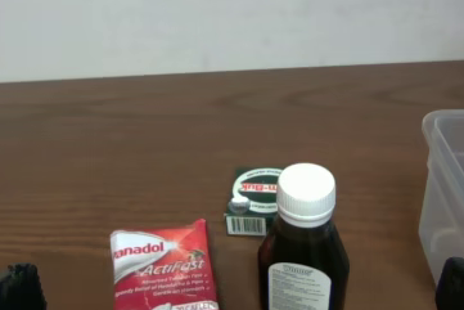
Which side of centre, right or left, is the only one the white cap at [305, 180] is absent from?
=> Left
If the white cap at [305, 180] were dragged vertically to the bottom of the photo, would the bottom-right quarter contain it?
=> Yes
